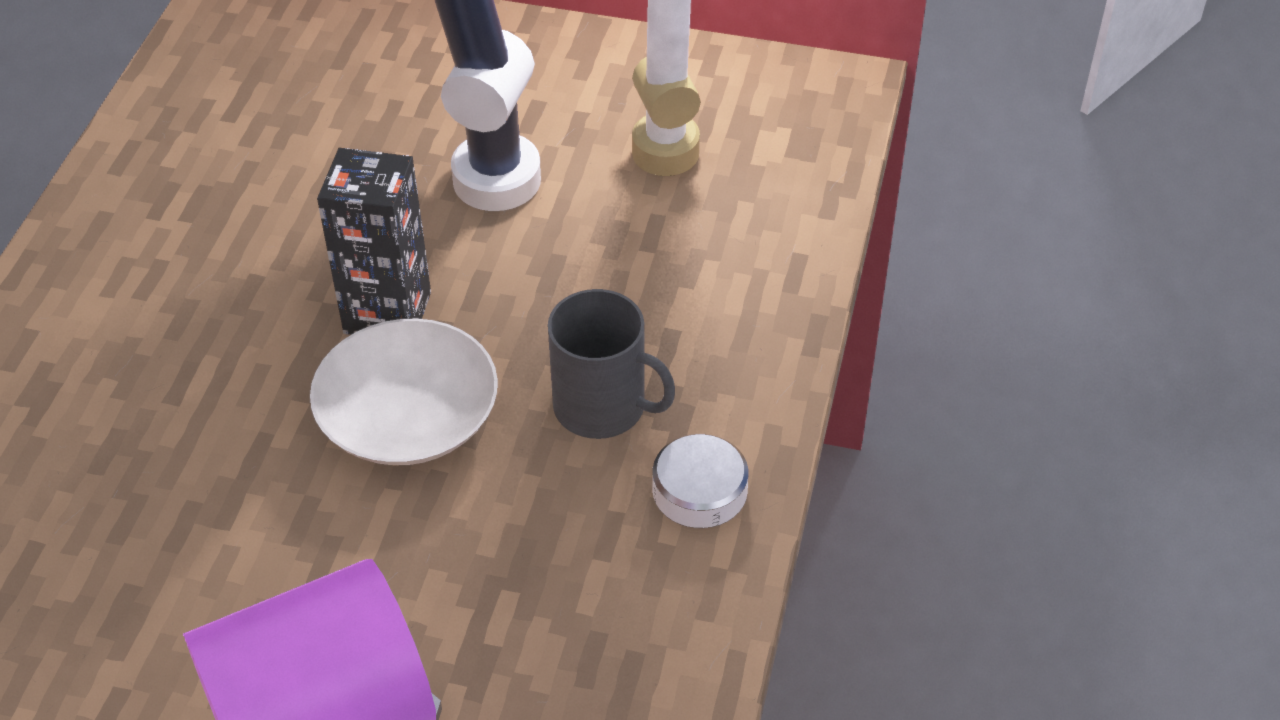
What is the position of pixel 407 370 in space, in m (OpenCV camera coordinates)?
(-0.220, 0.010, 1.686)

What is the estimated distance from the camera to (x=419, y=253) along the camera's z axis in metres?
1.695

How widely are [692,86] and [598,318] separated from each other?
30.2cm

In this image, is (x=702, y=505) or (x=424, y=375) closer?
(x=702, y=505)

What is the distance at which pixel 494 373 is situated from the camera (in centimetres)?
163.7

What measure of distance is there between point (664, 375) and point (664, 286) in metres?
0.205

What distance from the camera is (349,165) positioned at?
1615 mm

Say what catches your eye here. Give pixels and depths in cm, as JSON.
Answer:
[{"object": "mug", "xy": [605, 382], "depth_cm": 158.1}, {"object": "box", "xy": [374, 238], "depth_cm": 161.5}]

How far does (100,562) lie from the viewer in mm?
1553

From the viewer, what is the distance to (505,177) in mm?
1819

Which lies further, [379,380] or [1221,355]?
[1221,355]

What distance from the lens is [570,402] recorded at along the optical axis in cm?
161.2

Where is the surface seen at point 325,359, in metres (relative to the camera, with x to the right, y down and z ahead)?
(-0.291, 0.000, 1.649)

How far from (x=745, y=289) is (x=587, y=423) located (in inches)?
9.52

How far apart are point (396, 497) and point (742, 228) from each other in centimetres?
46.9

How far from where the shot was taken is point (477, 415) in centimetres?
163.4

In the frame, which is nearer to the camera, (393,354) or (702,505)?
(702,505)

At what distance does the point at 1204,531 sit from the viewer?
7.956ft
